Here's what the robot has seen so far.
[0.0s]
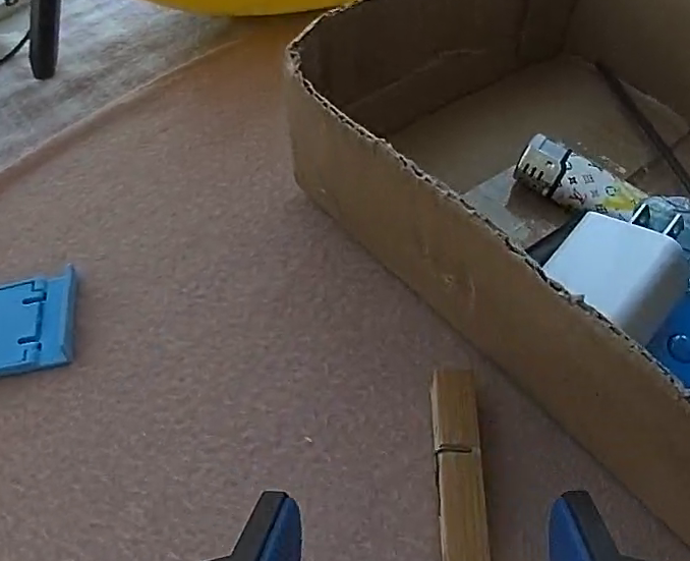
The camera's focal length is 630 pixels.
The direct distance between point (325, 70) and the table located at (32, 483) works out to 16.1 cm.
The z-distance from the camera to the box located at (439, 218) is 14.7 cm.
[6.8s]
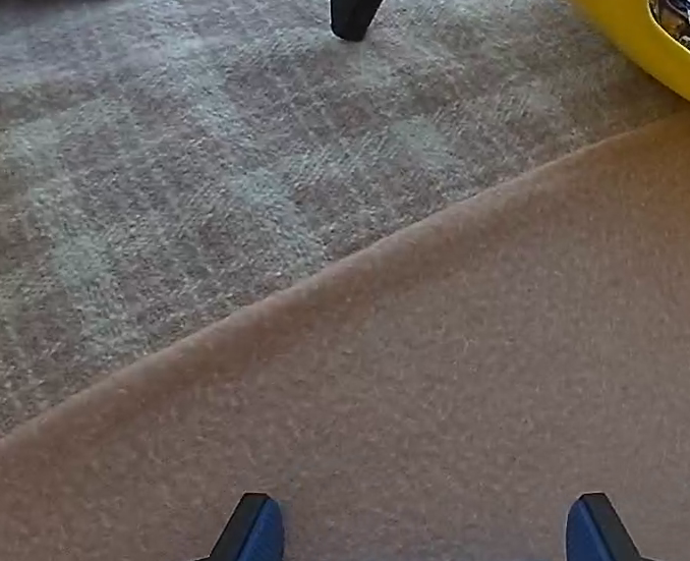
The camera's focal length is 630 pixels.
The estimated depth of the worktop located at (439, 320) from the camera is 14.6 cm.
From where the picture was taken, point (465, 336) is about 14.6 cm away.
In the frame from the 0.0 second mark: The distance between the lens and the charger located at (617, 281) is 15.3 cm.
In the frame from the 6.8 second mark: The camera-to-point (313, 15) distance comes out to 18.0 cm.
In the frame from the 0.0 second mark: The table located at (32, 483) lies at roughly 16.7 cm from the camera.
